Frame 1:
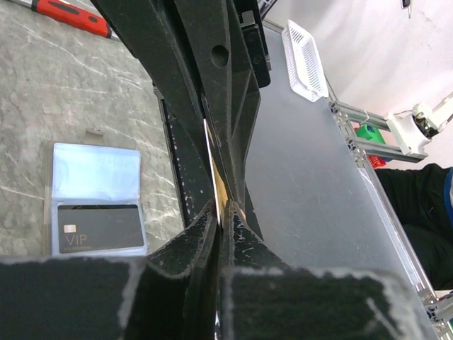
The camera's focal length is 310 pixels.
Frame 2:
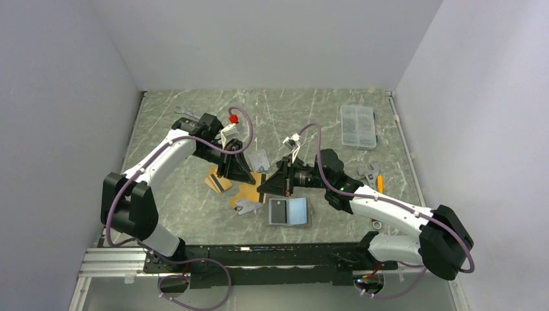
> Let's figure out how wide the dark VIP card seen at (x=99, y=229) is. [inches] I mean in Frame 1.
Around 2.0in, I'd say.
